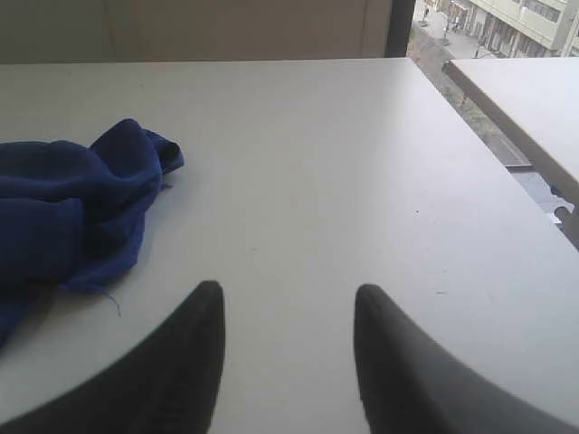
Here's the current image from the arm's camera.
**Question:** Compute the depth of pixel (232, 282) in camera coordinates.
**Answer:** It's roughly 0.329 meters from the lens.

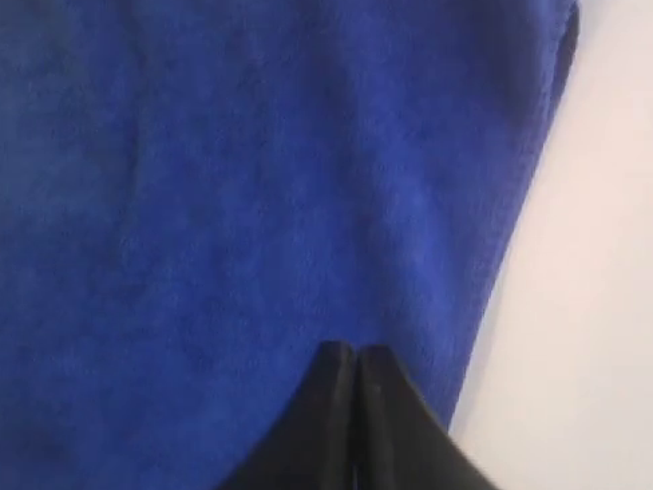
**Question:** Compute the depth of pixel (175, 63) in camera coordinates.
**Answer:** It's roughly 0.248 meters from the lens.

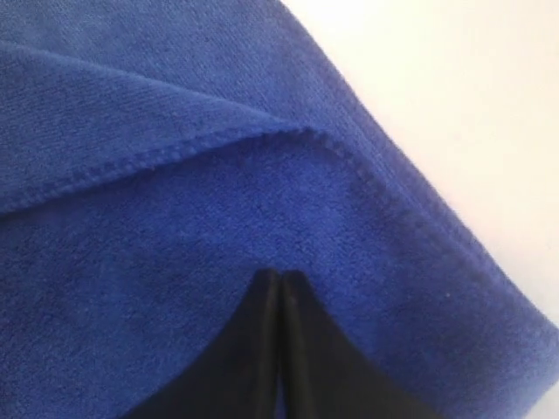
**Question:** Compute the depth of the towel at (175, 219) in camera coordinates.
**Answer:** It's roughly 0.116 meters from the lens.

